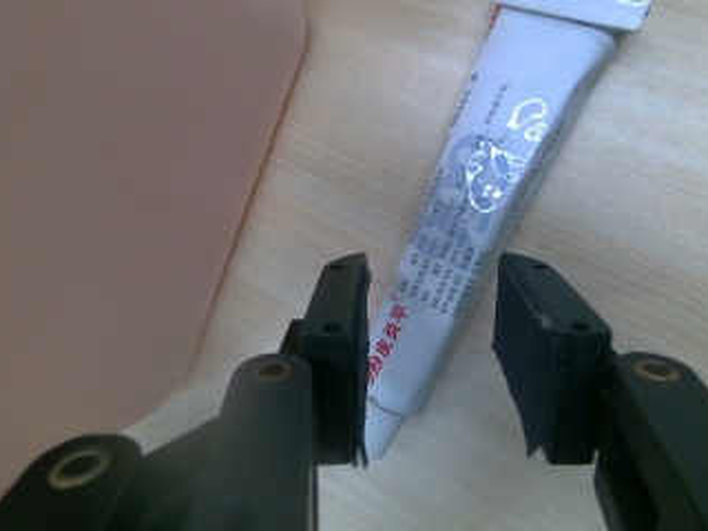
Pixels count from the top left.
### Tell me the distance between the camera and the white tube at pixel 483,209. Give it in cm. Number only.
11.2

